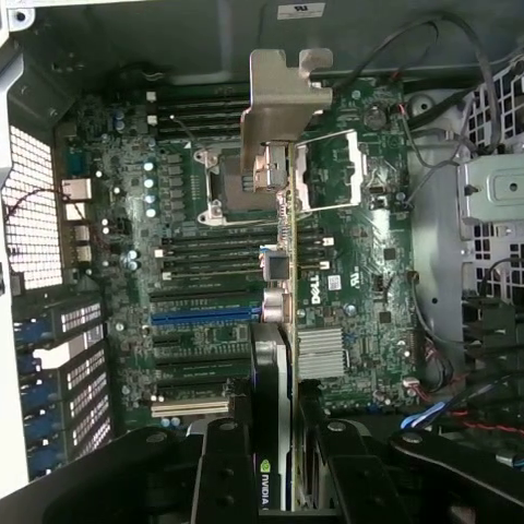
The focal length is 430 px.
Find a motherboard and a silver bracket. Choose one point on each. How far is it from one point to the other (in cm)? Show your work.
Motherboard: pixel (181, 253), depth: about 38.5 cm
Silver bracket: pixel (504, 188), depth: about 31.4 cm
Difference in the image plane: about 25.3 cm
Depth difference = 38.5 - 31.4 = 7.1 cm
Straight-line distance = sqrt(difference in the image plane^2 + depth difference^2) = sqrt(25.3^2 + 7.1^2) = 26.3 cm
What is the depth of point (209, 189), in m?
0.381
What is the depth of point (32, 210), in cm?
30.6
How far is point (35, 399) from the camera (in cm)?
26.4
